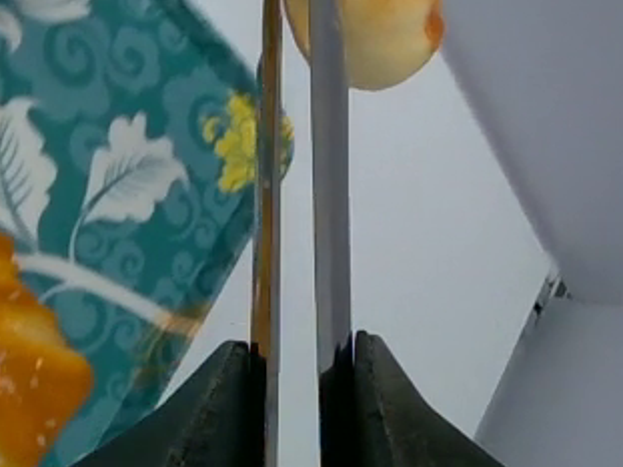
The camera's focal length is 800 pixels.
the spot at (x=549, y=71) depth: 20in
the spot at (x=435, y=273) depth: 20in
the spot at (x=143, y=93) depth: 14in
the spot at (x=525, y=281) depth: 24in
